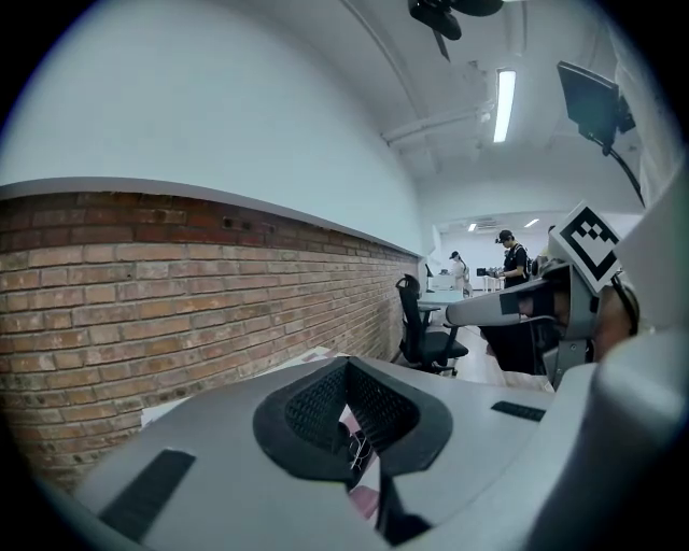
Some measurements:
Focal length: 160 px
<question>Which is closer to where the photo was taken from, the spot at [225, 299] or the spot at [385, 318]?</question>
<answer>The spot at [225, 299]</answer>
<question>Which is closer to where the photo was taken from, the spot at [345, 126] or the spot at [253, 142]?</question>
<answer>The spot at [253, 142]</answer>
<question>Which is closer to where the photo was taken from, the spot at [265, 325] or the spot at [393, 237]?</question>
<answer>The spot at [265, 325]</answer>
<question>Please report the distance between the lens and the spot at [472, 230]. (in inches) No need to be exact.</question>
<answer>188 inches</answer>
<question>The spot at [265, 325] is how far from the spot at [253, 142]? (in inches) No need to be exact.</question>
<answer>28 inches</answer>
